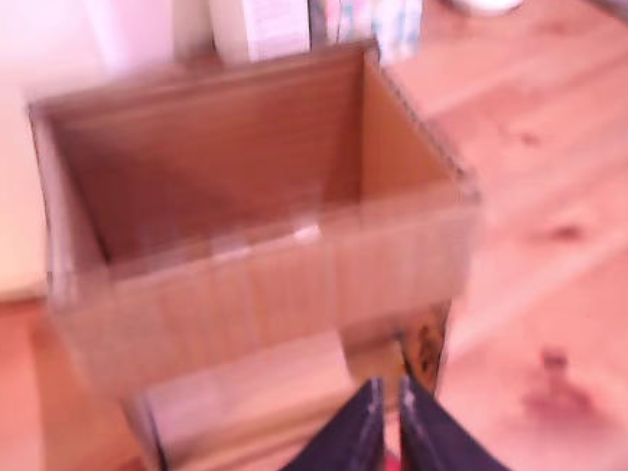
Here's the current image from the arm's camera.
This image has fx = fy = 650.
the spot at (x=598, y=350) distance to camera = 37.7 cm
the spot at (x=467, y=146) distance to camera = 52.8 cm
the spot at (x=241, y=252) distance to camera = 20.4 cm
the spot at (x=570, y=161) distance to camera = 51.0 cm
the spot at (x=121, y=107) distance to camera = 28.4 cm
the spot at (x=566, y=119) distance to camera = 55.2 cm
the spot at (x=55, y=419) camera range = 36.2 cm
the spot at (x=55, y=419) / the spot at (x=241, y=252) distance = 21.8 cm
